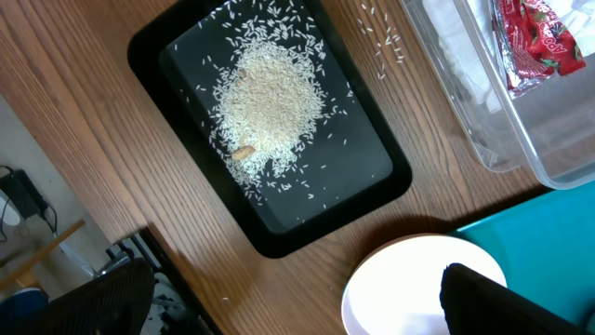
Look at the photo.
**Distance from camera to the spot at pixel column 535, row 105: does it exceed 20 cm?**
Yep.

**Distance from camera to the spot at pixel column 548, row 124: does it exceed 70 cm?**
Nope.

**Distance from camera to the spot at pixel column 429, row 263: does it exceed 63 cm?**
Nope.

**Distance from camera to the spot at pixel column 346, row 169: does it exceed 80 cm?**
Nope.

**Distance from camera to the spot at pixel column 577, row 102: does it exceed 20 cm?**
Yep.

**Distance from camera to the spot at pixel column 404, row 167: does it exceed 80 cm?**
Nope.

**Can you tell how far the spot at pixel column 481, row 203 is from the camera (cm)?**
~34.4 cm.

